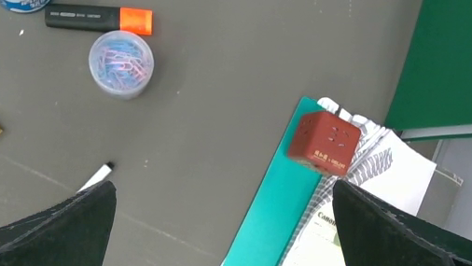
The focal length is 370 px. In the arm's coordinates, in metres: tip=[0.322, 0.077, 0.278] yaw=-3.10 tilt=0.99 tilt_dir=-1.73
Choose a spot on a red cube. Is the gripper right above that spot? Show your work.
Red cube: at (324, 143)
Where the gripper would land: (155, 176)
Error right in the image ≈ 0.170 m
Error up in the image ≈ 0.037 m
Image right, in the arm's axes = (cos(yaw), sin(yaw)) = (cos(-3.10), sin(-3.10)) = (-0.999, -0.042)
Image up, in the arm's axes = (-sin(yaw), cos(yaw)) = (0.042, -0.999)
Move = error right * image right + error up * image up = 0.170 * (-0.999, -0.042) + 0.037 * (0.042, -0.999) = (-0.168, -0.044) m
New position = tip + move = (0.322, 0.077) + (-0.168, -0.044) = (0.154, 0.033) m
Distance to move = sqrt((-0.168)^2 + (-0.044)^2) = 0.174 m
Lined up (within 0.02 m)? 0.174 >= 0.02, so no
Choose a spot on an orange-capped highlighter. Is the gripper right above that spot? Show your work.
Orange-capped highlighter: at (94, 18)
Where the gripper would land: (155, 176)
Error right in the image ≈ -0.068 m
Error up in the image ≈ 0.161 m
Image right, in the arm's axes = (cos(yaw), sin(yaw)) = (cos(-3.10), sin(-3.10)) = (-0.999, -0.042)
Image up, in the arm's axes = (-sin(yaw), cos(yaw)) = (0.042, -0.999)
Move = error right * image right + error up * image up = -0.068 * (-0.999, -0.042) + 0.161 * (0.042, -0.999) = (0.075, -0.158) m
New position = tip + move = (0.322, 0.077) + (0.075, -0.158) = (0.397, -0.081) m
Distance to move = sqrt(0.075^2 + (-0.158)^2) = 0.175 m
Lined up (within 0.02 m)? 0.175 >= 0.02, so no
